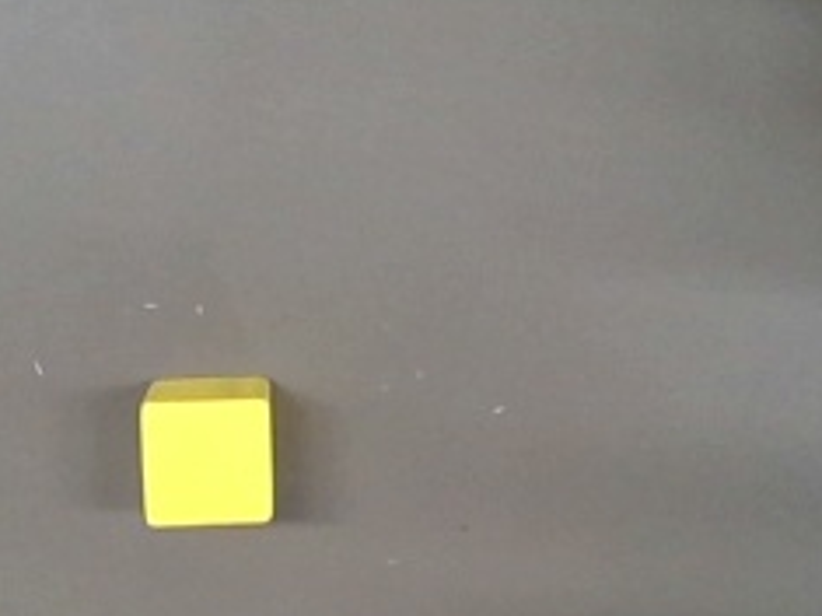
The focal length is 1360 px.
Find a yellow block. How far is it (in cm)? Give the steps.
Pixel: (211, 432)
Edges: (206, 379), (206, 523)
Apparent size = 523 - 379 = 144 px
True size ≈ 5.6 cm
Distance = focal length * true size / apparent size = 1360 * 5.6 / 144 = 52.9 cm
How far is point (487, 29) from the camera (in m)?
0.541
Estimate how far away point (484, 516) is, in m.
0.569
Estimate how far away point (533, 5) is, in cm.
54.0
